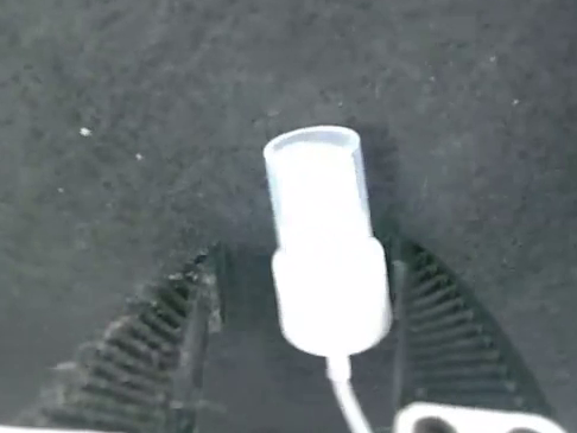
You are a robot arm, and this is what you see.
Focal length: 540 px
the surface at x=205, y=376 rearward offset from the surface at x=481, y=384: 4.9 centimetres
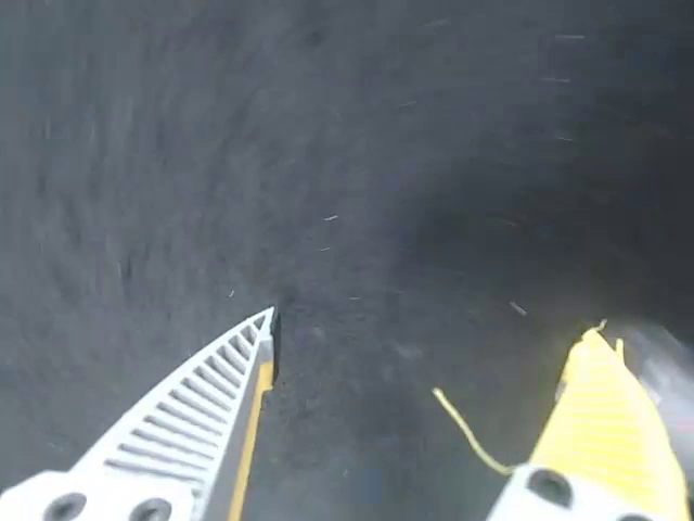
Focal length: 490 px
the surface at x=24, y=284 rearward offset from the surface at x=261, y=43: 3.4 centimetres
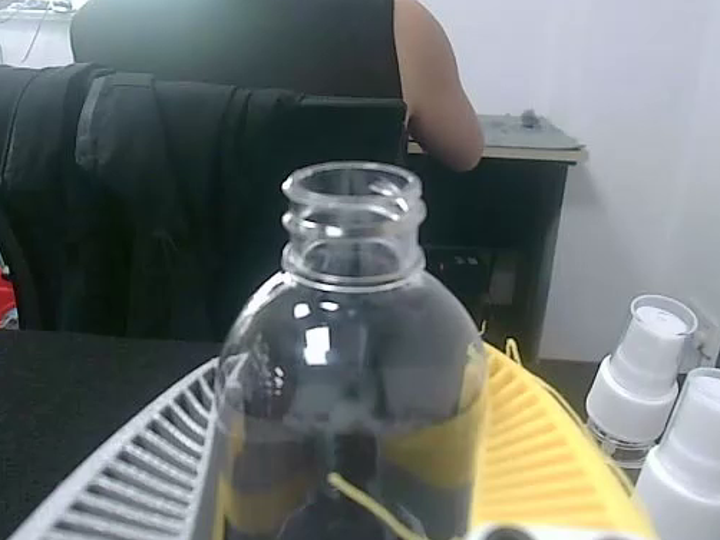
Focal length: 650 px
the surface at x=614, y=219 rearward offset from the surface at x=66, y=375: 135.9 centimetres
